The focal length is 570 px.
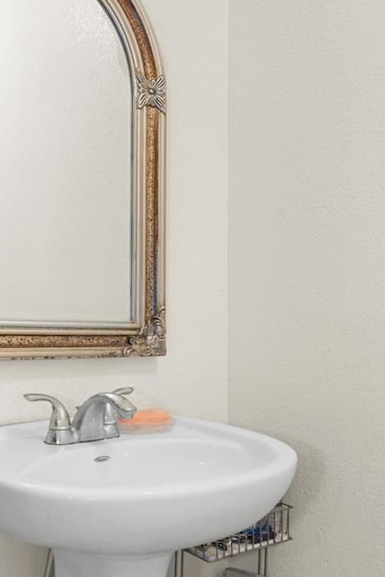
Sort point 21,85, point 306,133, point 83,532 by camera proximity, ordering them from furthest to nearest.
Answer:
point 306,133 > point 21,85 > point 83,532

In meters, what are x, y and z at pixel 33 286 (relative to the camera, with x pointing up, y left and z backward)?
(0.00, 0.32, -1.14)

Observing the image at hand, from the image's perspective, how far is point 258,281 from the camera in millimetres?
1427

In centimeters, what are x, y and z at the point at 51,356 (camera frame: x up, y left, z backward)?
(-14, 28, -114)

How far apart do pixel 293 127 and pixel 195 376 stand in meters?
0.64

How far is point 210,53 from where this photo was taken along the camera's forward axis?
1509mm

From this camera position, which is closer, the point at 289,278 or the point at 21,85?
the point at 21,85

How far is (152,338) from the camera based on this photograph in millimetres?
1303

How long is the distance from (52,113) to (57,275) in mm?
330

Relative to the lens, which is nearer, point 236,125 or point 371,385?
point 371,385

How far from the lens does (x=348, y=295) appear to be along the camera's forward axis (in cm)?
123

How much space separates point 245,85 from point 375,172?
0.47 meters

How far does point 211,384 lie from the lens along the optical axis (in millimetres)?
1451

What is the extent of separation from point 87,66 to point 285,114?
0.47 metres

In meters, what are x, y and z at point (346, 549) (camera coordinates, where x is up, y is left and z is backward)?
(-0.56, -0.33, -1.20)

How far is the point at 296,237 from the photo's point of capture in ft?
4.41

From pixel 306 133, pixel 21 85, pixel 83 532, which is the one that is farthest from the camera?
pixel 306 133

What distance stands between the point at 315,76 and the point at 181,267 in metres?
0.53

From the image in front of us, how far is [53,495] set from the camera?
0.72 meters

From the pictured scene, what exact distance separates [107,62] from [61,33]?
117 mm

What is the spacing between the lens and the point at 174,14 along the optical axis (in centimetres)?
144

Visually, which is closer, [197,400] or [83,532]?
[83,532]

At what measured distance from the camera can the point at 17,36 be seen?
1142 millimetres
